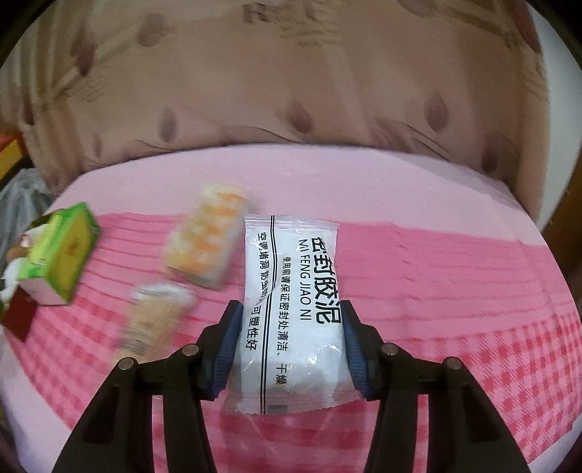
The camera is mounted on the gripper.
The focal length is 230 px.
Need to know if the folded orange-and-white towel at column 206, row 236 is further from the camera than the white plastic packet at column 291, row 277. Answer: Yes.
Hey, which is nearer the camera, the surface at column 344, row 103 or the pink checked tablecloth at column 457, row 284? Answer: The pink checked tablecloth at column 457, row 284 is nearer.
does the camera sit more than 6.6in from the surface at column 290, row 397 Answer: No.
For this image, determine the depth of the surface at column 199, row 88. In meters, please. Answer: I'd estimate 0.338m.
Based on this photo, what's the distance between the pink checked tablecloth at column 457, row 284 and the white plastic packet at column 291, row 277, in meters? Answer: Approximately 0.178m.
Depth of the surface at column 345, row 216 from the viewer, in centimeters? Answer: Depth: 25.2cm.
